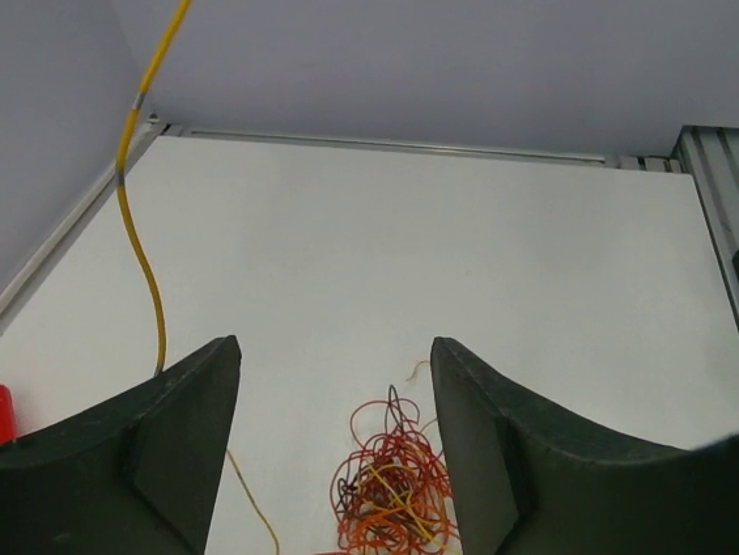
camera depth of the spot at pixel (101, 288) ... 53.9 centimetres
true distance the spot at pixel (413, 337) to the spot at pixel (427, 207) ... 18.5 centimetres
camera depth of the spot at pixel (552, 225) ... 57.3 centimetres
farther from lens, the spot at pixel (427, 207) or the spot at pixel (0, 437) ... The spot at pixel (427, 207)
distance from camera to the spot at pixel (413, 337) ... 48.1 centimetres
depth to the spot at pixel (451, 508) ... 37.6 centimetres
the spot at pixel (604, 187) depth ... 61.1 centimetres
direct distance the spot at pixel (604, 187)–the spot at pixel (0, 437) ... 65.3 centimetres
